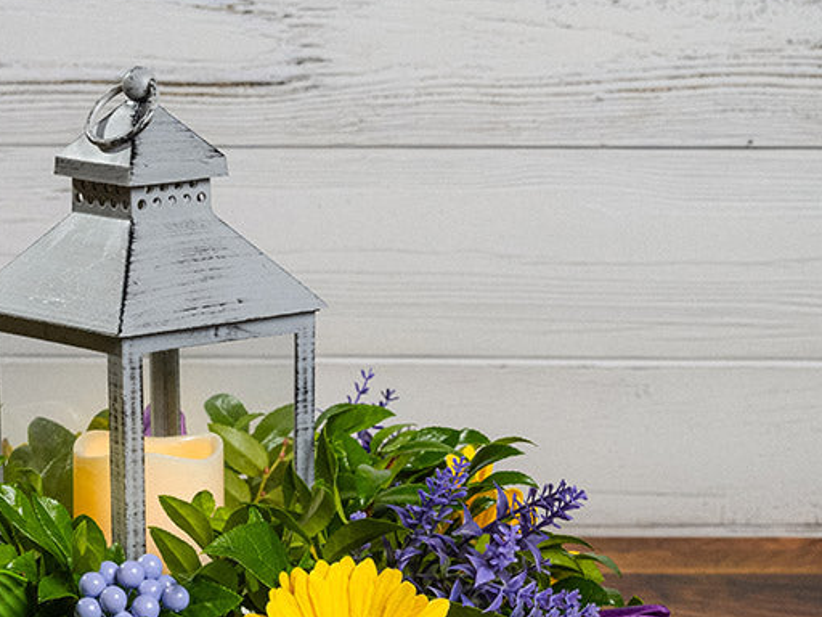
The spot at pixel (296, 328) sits 123.0 cm from the camera.
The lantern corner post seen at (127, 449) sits 118.6 cm from the camera.
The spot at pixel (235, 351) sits 122.9 cm from the camera.
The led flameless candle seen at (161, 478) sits 124.0 cm from the camera.
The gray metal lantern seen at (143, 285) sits 118.8 cm from the camera.
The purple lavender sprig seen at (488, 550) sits 123.9 cm from the camera.
